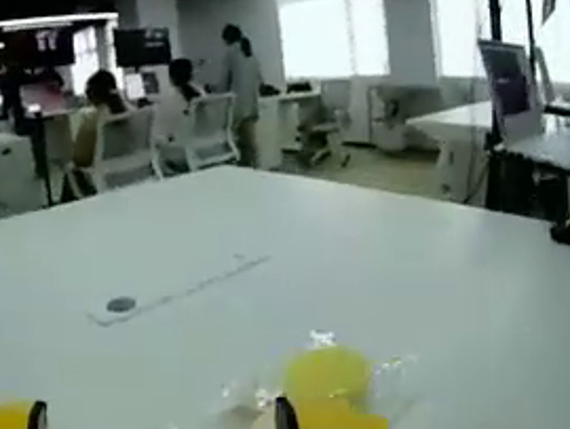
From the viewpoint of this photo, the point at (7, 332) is 46.9 centimeters away.
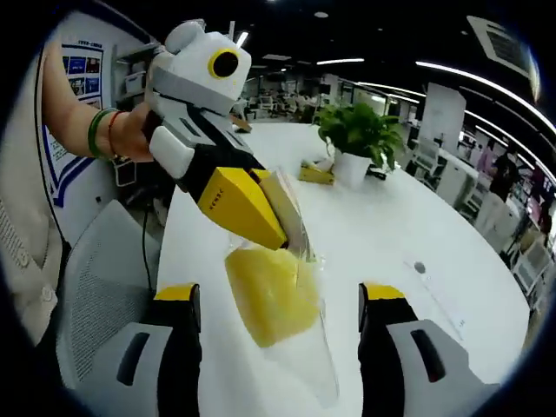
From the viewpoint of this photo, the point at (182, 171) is 9.0 centimeters away.
